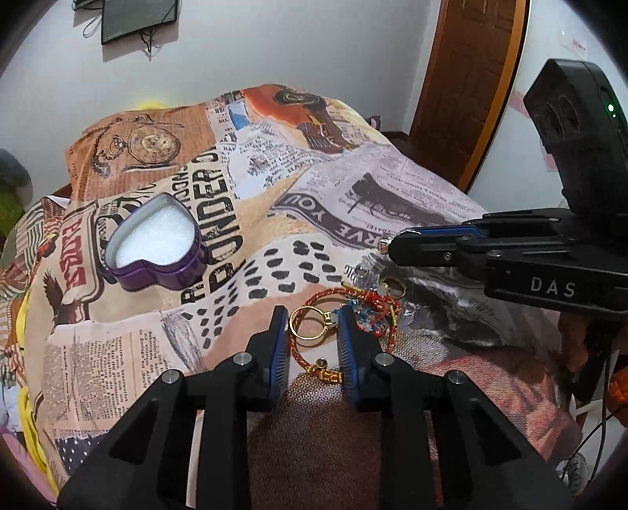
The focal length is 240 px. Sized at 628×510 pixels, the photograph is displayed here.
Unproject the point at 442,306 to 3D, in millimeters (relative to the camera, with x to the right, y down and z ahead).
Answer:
(85, 36, 142)

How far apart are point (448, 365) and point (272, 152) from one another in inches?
12.91

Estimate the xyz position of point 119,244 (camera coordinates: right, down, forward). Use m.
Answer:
(-0.190, -0.008, 0.179)

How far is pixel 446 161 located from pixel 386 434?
7.025 feet

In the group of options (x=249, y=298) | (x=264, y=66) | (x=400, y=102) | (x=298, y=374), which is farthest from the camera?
(x=400, y=102)

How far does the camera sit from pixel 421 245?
12.6cm

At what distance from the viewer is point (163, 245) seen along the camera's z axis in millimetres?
187

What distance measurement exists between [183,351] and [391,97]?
2.176 m

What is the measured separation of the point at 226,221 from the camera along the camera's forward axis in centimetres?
24.1

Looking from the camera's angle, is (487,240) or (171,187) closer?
(487,240)

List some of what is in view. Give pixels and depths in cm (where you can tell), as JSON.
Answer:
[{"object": "purple heart-shaped tin", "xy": [155, 245], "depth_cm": 18.5}, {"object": "wooden door", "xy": [467, 78], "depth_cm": 118.3}, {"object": "gold ring", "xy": [309, 323]}]

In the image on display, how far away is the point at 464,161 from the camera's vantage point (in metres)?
1.545

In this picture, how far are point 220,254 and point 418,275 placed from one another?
171mm

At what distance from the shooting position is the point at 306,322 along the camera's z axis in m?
0.137

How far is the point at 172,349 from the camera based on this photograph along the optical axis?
0.473 ft

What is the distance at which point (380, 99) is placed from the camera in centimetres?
163.0

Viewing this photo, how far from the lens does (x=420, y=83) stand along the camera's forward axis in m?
1.577

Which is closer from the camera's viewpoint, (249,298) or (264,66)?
(249,298)
